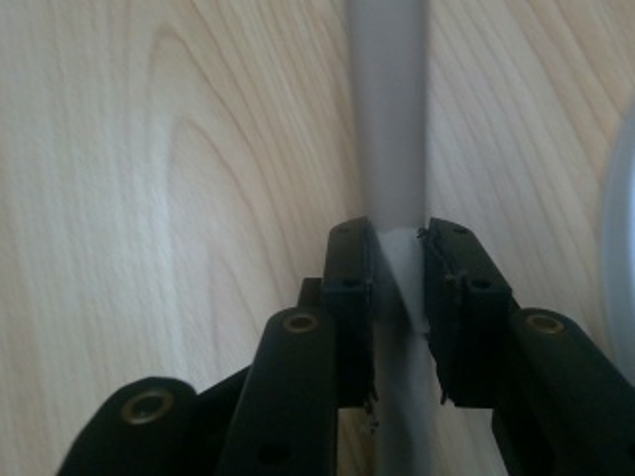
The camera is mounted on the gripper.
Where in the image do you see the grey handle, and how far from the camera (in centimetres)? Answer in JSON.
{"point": [385, 119], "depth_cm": 9.7}
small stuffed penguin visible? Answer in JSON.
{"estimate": false}
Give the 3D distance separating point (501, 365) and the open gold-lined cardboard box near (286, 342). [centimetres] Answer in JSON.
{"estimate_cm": null}
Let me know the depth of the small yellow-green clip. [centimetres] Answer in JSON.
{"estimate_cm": null}
